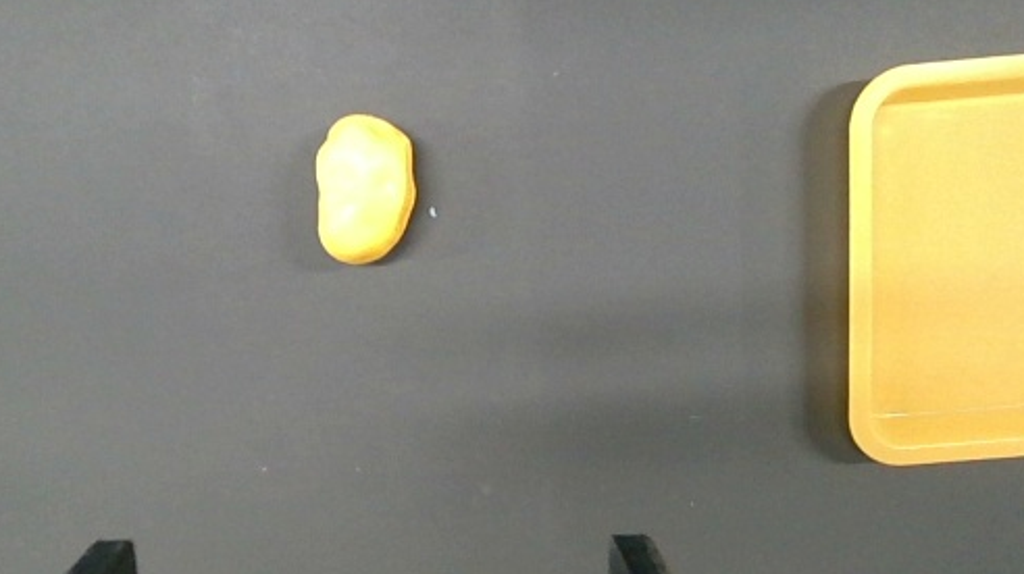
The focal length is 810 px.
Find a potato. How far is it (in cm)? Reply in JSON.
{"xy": [365, 190], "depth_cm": 48.8}
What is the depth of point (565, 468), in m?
0.57
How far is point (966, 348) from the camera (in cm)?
54.6
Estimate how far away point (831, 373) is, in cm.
55.6
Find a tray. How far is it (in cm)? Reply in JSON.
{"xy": [973, 263], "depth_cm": 53.5}
